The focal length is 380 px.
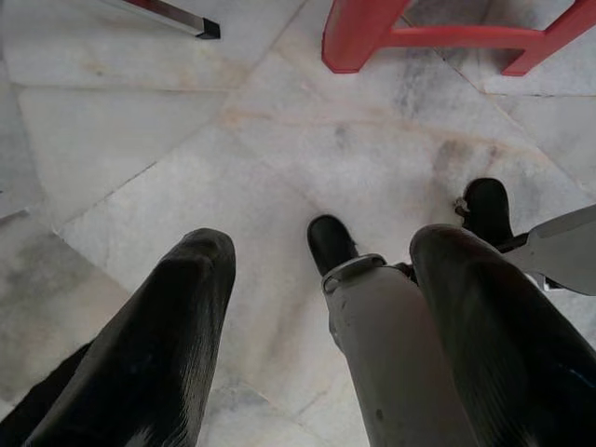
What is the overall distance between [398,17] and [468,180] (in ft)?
1.043

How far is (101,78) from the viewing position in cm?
60.9

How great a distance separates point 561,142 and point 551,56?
14.4 cm

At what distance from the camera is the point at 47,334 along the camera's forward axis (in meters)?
0.663

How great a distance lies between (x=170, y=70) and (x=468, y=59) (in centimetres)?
49.1

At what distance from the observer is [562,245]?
425 millimetres

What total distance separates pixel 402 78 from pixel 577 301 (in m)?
0.507

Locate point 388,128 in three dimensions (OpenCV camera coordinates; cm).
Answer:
(14.5, -16.2, 63.3)

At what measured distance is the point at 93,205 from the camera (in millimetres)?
633

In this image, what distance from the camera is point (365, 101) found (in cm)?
62.6

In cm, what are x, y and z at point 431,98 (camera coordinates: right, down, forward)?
(21.6, -21.2, 62.9)

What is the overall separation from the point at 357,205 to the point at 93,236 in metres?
0.452

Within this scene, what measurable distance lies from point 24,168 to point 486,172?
780 millimetres

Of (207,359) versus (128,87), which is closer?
(207,359)

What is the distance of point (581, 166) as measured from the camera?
0.648 m

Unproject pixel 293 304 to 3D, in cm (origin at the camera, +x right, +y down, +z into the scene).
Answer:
(-1.5, 13.8, 65.9)

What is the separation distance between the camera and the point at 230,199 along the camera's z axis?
2.091ft

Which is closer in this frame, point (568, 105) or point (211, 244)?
point (211, 244)

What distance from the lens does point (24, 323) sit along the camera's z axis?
660mm

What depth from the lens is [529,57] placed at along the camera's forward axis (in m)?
0.548

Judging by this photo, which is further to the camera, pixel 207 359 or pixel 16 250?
pixel 16 250
